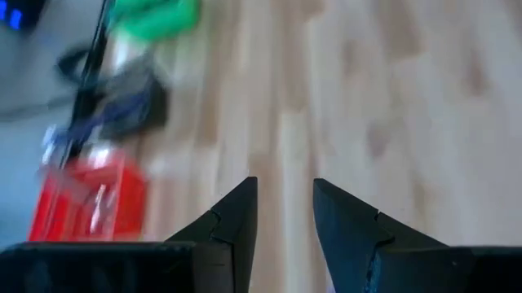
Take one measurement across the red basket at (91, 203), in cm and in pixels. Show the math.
Actual size ~ 15.4 cm
Opposite edges: (40, 196), (145, 195)
Size in the image = sqrt((145 - 40)**2 + (196 - 195)**2) = 105 px
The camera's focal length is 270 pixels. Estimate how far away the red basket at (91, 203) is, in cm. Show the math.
Depth = focal length * actual size / size in the image = 270 * 15.4 / 105 = 39.6 cm
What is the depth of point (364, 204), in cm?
8.0
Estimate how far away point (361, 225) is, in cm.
6.7
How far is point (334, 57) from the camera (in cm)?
34.0
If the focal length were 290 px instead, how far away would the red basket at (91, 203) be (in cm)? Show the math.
Depth = focal length * actual size / size in the image = 290 * 15.4 / 105 = 42.5 cm
